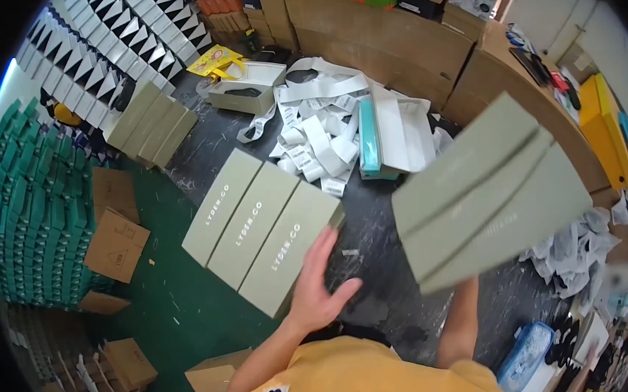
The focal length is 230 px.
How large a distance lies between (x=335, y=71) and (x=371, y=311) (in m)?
0.974

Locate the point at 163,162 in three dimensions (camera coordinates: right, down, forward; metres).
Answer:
(-0.797, -0.186, 0.999)

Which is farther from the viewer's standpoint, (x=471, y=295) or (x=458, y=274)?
(x=471, y=295)

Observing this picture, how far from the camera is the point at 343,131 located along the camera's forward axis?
0.830m

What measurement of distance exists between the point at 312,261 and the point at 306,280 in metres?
0.033

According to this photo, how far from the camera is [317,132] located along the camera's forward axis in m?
0.800

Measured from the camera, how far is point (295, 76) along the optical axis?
101.7 cm

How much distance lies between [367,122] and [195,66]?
1.056 m

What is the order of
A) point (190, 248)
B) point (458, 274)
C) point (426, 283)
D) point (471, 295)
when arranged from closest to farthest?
point (458, 274) < point (426, 283) < point (471, 295) < point (190, 248)

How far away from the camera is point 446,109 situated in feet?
2.545

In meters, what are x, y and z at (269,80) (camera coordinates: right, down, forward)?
(-0.201, -0.510, 0.889)

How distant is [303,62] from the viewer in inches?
37.44

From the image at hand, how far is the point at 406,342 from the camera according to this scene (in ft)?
2.066

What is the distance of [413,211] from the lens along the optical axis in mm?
361

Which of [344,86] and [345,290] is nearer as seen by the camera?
[345,290]

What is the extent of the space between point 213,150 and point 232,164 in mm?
482

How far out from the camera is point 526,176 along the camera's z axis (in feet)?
0.625

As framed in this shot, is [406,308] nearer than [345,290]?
No

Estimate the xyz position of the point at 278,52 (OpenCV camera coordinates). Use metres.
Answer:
(-0.202, -0.779, 1.041)

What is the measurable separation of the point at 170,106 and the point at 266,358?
1.041 meters

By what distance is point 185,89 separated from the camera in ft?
4.009

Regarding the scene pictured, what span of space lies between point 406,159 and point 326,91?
0.411 meters

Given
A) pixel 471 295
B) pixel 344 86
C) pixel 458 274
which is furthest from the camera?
pixel 344 86
